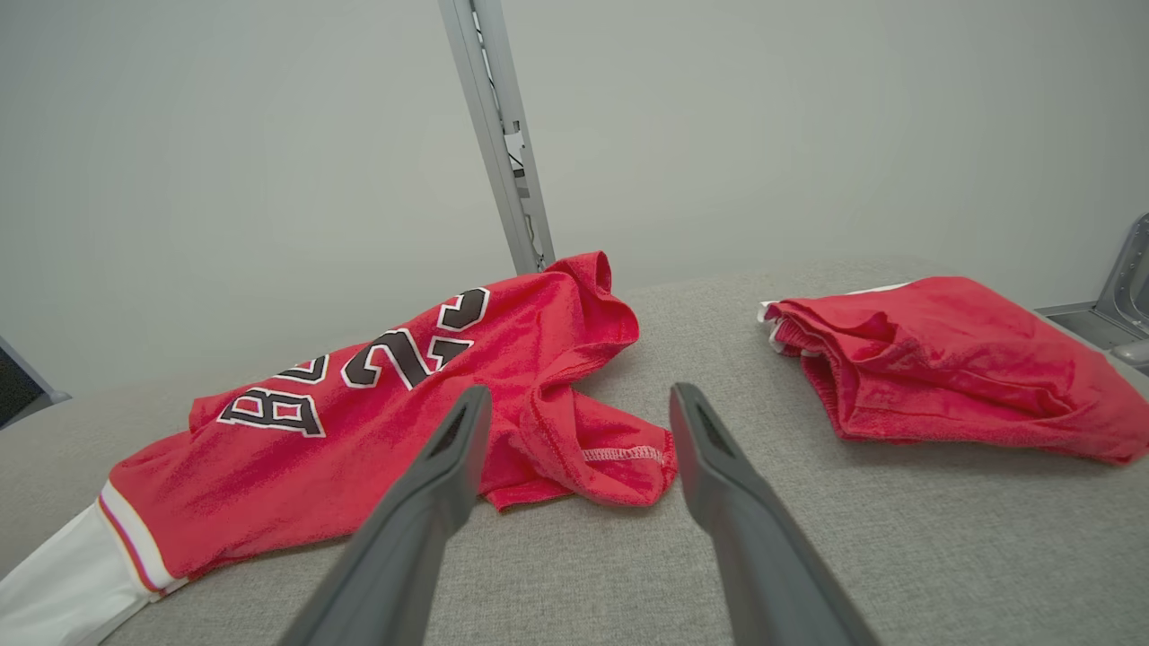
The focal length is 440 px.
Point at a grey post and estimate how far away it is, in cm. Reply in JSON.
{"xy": [503, 135], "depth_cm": 61.9}
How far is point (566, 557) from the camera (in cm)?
20.0
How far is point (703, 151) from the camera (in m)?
0.625
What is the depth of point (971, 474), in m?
0.201
